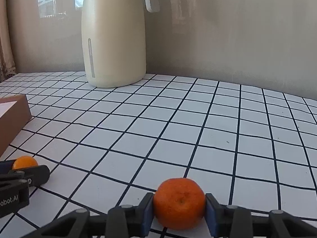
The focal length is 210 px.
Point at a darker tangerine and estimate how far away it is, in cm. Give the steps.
Pixel: (179, 202)
Edges: (179, 177), (179, 230)
Span in the image = 230 − 177 = 53 px
Actual span ≈ 3.5 cm
Depth = focal length × actual span / span in the image = 210 × 3.5 / 53 = 13.9 cm
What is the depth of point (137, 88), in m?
0.390
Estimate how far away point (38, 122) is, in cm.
29.2
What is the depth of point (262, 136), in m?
0.269
